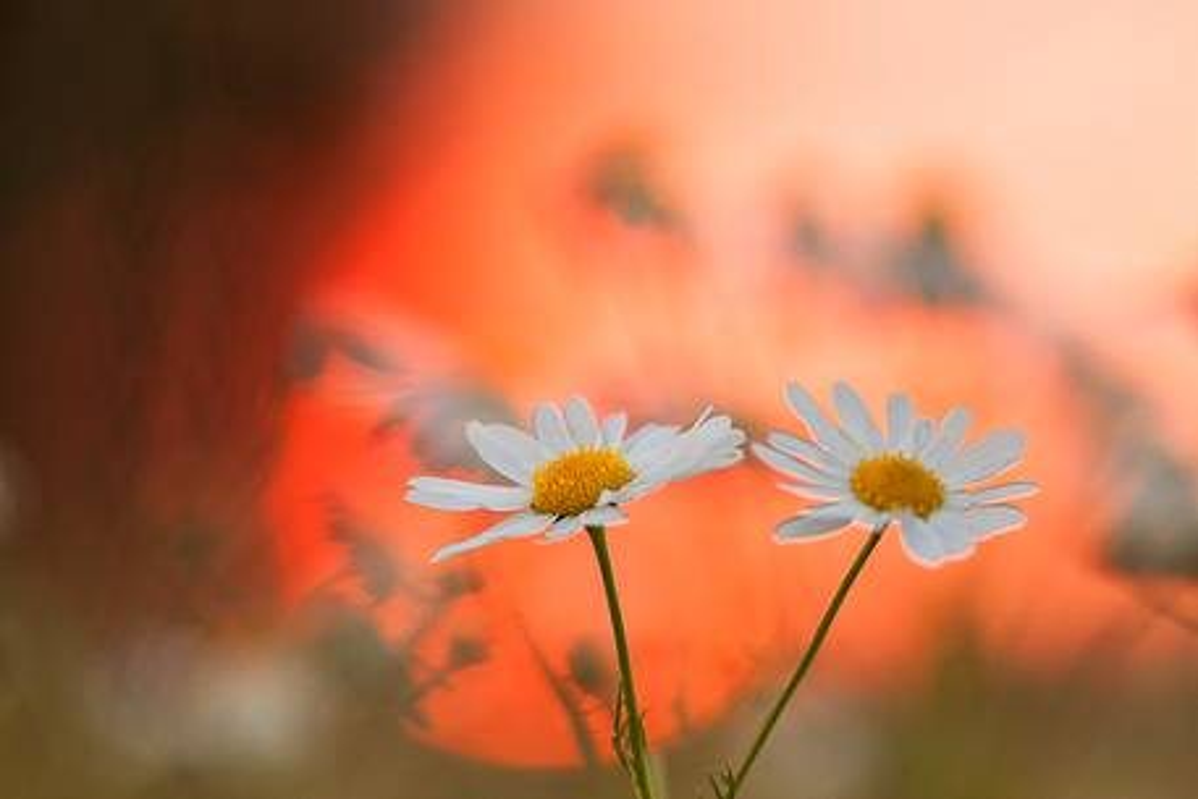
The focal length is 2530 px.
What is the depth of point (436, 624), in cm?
37.6
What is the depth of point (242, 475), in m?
0.38
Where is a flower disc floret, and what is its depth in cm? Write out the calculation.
Location: (578, 480)
Opposite edges: (530, 504), (627, 462)
Size in the image = sqrt((627 - 530)^2 + (504 - 462)^2) = 106 px
Physical size: about 1.2 cm
Depth = focal length * physical size / size in the image = 2530 * 1.2 / 106 = 28.6 cm
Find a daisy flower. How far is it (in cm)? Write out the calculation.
Location: (575, 470)
Opposite edges: (410, 501), (743, 436)
Size in the image = sqrt((743 - 410)^2 + (501 - 436)^2) = 339 px
Physical size: about 3.8 cm
Depth = focal length * physical size / size in the image = 2530 * 3.8 / 339 = 28.4 cm
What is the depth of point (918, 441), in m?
0.29
